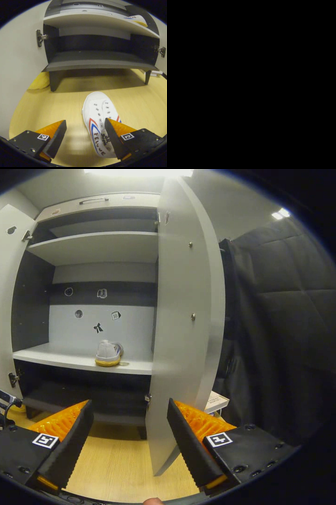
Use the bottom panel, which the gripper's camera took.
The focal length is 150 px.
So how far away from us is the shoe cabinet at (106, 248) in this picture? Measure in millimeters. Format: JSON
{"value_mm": 434}
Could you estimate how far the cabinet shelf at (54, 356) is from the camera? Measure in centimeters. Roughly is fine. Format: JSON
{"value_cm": 37}
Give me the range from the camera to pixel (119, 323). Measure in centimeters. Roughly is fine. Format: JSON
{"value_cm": 61}
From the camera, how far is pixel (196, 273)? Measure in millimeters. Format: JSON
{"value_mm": 142}
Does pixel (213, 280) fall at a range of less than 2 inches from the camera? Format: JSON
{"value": false}
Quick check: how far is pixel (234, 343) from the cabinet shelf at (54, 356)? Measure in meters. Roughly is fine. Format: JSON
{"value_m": 1.06}
